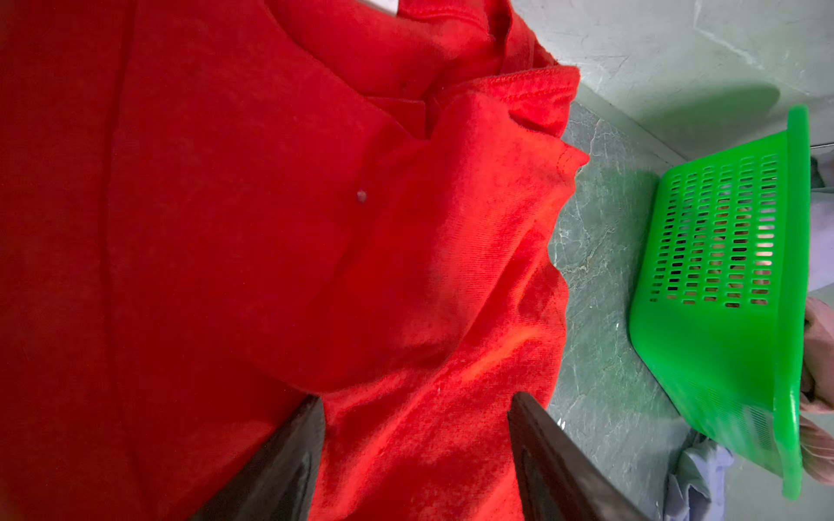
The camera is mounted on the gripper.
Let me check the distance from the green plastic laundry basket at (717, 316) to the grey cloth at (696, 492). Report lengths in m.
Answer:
0.303 m.
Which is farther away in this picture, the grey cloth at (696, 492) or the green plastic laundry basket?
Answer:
The grey cloth.
